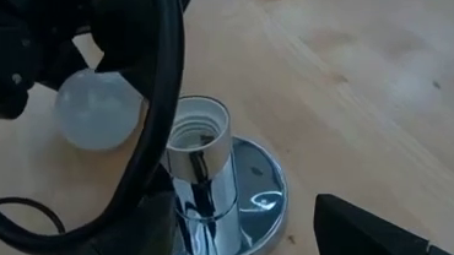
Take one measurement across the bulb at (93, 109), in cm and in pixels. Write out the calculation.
Actual span ≈ 5.6 cm
Opposite edges: (56, 105), (137, 115)
Span in the image = √((137 − 56)² + (115 − 105)²) = 82 px
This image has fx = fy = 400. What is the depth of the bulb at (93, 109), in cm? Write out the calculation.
Depth = focal length × actual span / span in the image = 400 × 5.6 / 82 = 27.3 cm
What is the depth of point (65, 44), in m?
0.23
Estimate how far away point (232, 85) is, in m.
0.34
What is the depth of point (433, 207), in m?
0.24
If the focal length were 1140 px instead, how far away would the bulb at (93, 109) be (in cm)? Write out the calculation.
Depth = focal length × actual span / span in the image = 1140 × 5.6 / 82 = 77.9 cm
